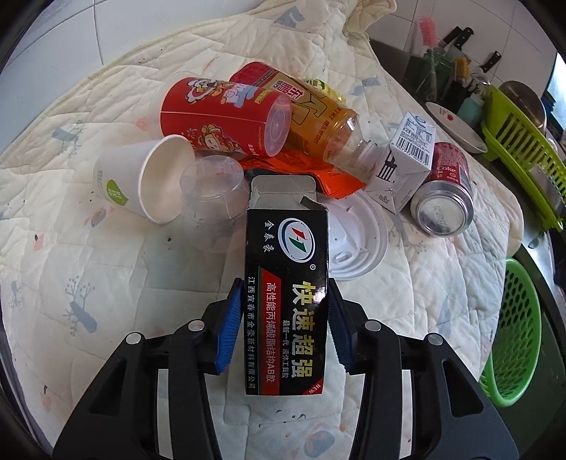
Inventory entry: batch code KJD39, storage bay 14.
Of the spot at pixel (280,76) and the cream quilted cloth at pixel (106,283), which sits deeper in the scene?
the spot at pixel (280,76)
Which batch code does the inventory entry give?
The batch code is KJD39.
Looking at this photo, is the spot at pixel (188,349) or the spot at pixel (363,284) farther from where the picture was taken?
the spot at pixel (363,284)
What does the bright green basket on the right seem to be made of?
Plastic
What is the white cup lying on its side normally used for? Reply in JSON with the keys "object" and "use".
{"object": "white cup", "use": "holding drinks"}
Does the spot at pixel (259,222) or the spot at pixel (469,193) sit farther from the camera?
the spot at pixel (469,193)
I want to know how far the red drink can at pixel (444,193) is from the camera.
0.147 m
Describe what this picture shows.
A black gripper reaches toward a black box with Chinese writing, beside a pile of containers on a pale, padded fabric surface.
